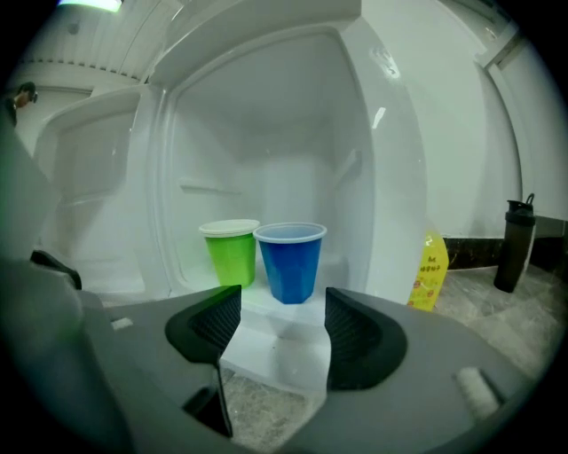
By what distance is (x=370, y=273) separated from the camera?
74 mm

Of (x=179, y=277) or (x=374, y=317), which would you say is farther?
(x=179, y=277)

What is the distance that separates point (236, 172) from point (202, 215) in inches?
4.90

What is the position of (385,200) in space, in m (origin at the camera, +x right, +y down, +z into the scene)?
(0.060, -0.013, 0.066)

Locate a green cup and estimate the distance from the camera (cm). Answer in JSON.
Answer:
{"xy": [232, 253], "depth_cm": 13.7}

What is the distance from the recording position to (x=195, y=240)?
19.8 cm

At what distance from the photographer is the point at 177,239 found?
168mm

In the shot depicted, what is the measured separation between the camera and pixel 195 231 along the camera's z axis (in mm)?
198

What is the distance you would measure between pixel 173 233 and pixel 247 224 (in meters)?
0.115

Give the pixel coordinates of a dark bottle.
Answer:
(513, 243)

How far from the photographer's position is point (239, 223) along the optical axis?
6.68 inches

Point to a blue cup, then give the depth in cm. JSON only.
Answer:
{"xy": [289, 262], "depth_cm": 11.1}

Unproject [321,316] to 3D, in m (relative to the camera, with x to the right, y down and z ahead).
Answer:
(0.038, 0.089, 0.109)

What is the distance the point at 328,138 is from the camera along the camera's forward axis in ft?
0.692

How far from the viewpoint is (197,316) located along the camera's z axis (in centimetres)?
4.6

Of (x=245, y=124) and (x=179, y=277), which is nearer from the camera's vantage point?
(x=179, y=277)

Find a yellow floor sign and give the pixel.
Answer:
(429, 270)

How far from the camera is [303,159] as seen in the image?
233 millimetres

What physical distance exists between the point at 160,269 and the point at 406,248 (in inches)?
10.44

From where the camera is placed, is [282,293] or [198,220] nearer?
[282,293]
